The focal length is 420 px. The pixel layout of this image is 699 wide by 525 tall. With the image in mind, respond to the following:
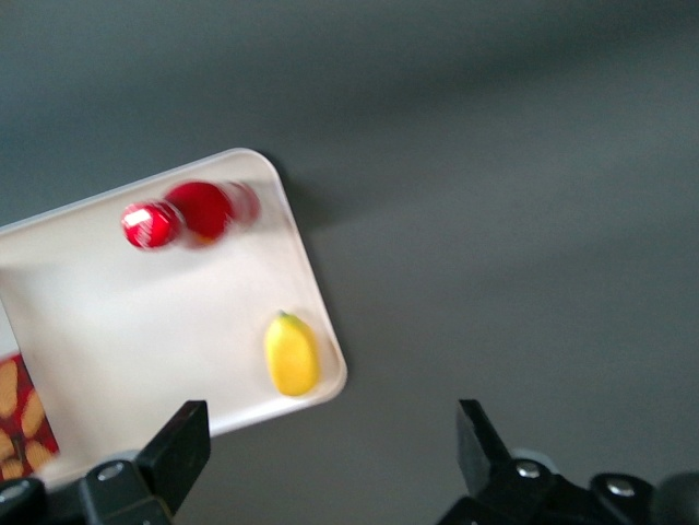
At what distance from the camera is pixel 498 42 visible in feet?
1.288

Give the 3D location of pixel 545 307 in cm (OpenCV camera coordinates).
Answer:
(19.9, 4.7, 43.7)

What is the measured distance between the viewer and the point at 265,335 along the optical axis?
1.411 feet

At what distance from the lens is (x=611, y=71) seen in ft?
1.307

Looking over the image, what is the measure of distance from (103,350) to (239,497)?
0.218 meters

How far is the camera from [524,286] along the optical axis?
0.432 metres

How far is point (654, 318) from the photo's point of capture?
443 millimetres

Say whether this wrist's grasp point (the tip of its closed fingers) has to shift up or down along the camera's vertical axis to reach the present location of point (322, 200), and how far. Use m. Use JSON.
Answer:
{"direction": "up", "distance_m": 0.114}

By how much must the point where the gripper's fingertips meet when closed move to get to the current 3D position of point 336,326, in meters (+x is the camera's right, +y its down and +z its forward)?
(-0.008, 0.012, 0.278)

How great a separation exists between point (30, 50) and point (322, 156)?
0.282 m

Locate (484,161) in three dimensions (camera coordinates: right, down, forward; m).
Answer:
(0.127, -0.099, 0.409)

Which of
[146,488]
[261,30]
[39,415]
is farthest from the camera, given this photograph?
[39,415]

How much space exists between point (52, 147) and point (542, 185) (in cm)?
47.3

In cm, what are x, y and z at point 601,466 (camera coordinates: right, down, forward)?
(28.0, 23.1, 47.3)

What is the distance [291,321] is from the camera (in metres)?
0.402

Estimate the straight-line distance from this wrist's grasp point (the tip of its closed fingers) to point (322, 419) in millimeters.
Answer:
319

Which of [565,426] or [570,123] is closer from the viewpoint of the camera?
[570,123]

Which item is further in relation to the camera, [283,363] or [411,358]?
[411,358]

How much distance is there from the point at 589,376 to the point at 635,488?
42.4 cm

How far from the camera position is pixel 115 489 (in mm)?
92

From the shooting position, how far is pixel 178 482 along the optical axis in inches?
4.65

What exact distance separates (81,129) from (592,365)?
1.867ft

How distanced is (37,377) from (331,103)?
40.9 cm

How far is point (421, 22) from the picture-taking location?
0.388 metres

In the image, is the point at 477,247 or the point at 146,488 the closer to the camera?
the point at 146,488

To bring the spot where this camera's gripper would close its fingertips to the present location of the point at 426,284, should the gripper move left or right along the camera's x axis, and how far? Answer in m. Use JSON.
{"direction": "right", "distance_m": 0.083}

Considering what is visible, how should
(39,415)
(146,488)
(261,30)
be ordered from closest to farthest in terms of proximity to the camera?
(146,488) → (261,30) → (39,415)
